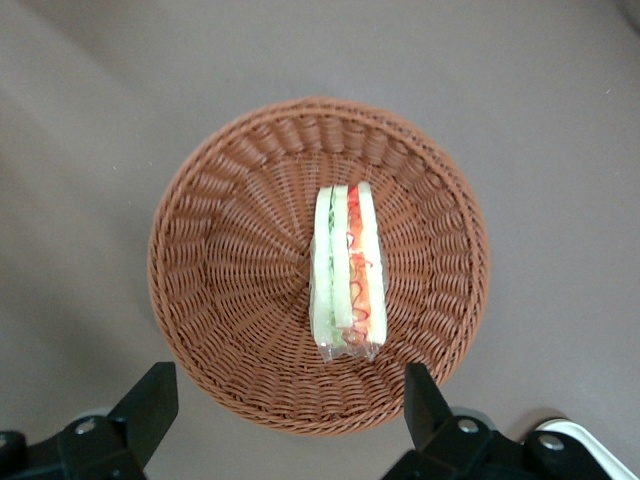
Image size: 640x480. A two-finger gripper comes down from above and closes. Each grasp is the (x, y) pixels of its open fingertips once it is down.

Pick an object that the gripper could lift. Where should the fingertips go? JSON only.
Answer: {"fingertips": [[293, 276], [401, 261]]}

